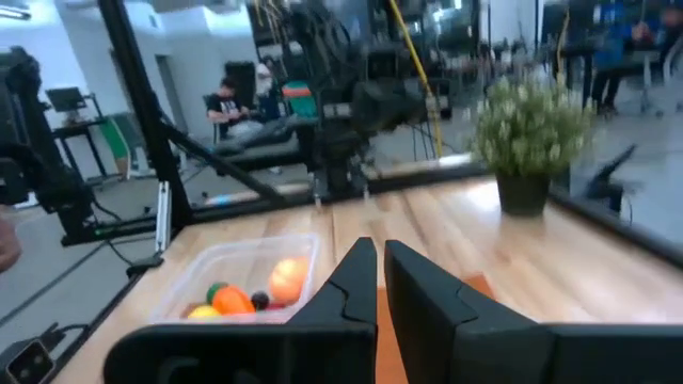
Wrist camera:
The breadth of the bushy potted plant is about 0.151 meters.
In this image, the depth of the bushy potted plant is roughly 0.478 meters.
